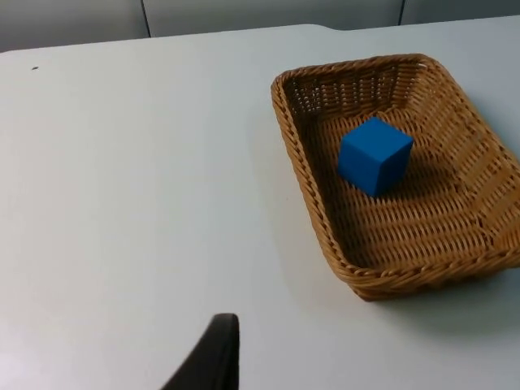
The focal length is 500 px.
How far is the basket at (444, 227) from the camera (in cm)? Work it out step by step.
Real span ≈ 19.7 cm
Opposite edges: (303, 194), (502, 144)
Span in pixels = √((502 - 303)² + (194 - 144)²) = 205 px
Distance from the camera = focal length × real span / span in pixels = 500 × 19.7 / 205 = 48.0 cm
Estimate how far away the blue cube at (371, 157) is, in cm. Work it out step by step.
Real span ≈ 6.9 cm
Opposite edges: (356, 186), (389, 126)
Span in pixels = √((389 - 356)² + (186 - 126)²) = 68 px
Distance from the camera = focal length × real span / span in pixels = 500 × 6.9 / 68 = 50.7 cm
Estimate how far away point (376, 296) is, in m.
0.443
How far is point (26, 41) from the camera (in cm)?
80.9
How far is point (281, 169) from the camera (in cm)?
56.5
